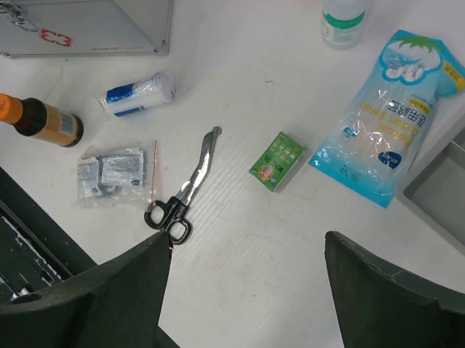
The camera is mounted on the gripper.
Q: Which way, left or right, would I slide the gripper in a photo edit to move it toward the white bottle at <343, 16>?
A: right
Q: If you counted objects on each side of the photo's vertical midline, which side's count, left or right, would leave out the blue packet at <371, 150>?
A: left
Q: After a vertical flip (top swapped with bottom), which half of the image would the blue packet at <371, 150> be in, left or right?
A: right
